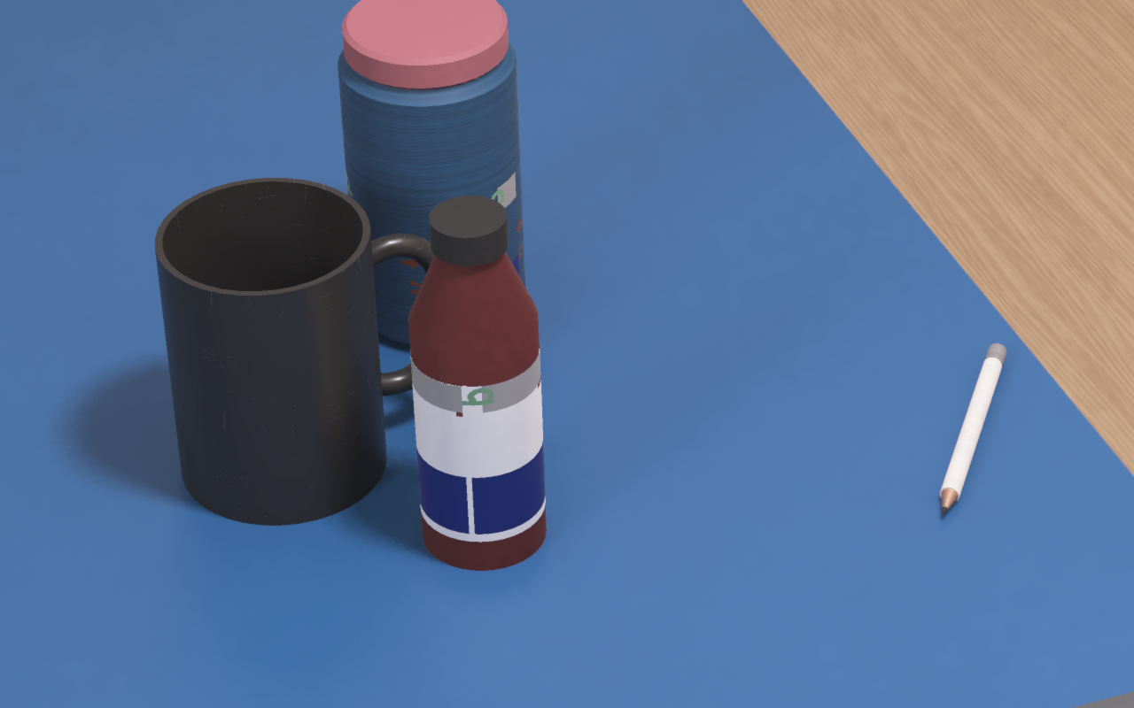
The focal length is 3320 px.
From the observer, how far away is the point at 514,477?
131.7cm

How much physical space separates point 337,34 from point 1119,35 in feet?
4.87

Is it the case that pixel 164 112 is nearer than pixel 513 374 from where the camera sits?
No

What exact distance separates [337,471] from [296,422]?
34 mm

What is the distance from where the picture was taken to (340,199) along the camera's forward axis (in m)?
1.36

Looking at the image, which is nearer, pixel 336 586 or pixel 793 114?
pixel 336 586

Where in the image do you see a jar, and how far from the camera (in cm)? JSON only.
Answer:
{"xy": [427, 126], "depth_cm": 139.4}

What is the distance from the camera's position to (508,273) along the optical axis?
1.28 m

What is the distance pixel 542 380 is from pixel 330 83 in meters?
0.28

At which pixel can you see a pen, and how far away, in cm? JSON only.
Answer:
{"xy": [972, 426], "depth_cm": 139.6}

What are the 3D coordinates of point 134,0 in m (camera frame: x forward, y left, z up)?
(1.734, 0.226, 0.185)

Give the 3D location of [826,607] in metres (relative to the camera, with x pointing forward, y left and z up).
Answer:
(1.314, -0.103, -0.100)

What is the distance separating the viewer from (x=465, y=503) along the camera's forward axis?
1.32 meters

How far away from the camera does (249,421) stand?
1.34 m

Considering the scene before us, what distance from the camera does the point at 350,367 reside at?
1340mm

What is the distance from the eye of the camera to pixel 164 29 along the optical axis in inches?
67.22

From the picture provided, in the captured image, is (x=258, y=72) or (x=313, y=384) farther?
(x=258, y=72)

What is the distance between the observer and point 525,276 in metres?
1.51

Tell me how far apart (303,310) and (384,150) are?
12.1 cm
